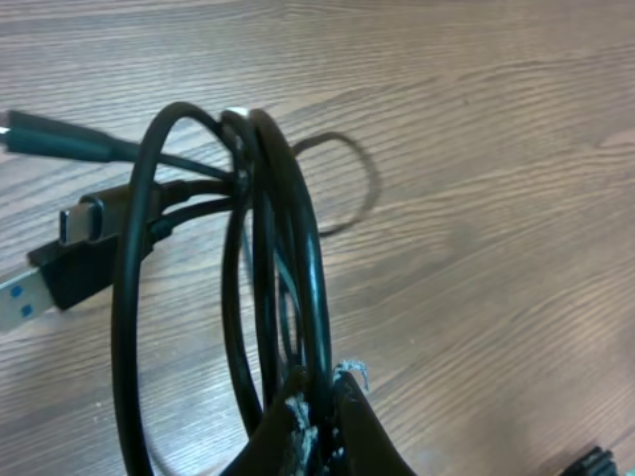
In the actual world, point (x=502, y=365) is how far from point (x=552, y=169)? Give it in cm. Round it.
My estimate is 25 cm.
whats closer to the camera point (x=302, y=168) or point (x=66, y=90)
point (x=66, y=90)
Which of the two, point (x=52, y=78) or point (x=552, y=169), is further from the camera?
Probably point (x=552, y=169).
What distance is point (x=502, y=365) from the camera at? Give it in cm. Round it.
It's roughly 48 cm from the lens.
